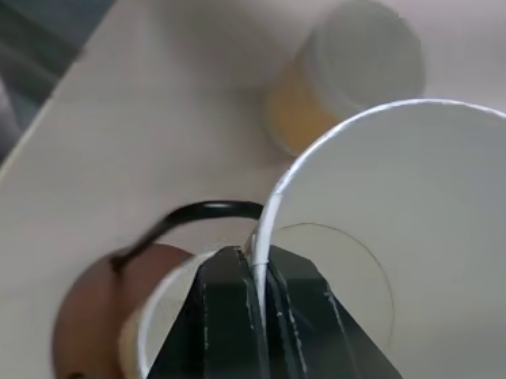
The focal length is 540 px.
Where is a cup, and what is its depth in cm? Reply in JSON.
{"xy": [328, 87], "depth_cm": 27.4}
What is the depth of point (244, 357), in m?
0.063
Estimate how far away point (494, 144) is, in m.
0.100
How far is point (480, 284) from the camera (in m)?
0.124
